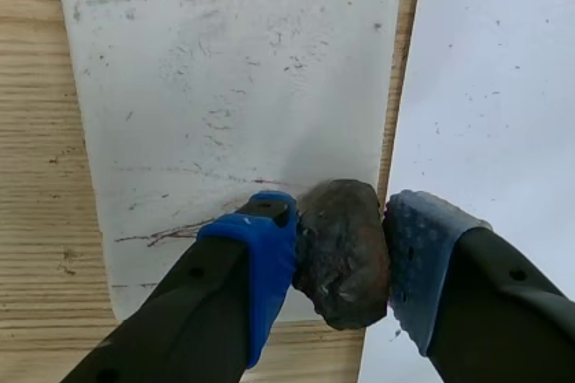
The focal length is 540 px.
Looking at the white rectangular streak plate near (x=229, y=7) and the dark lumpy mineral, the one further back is the dark lumpy mineral.
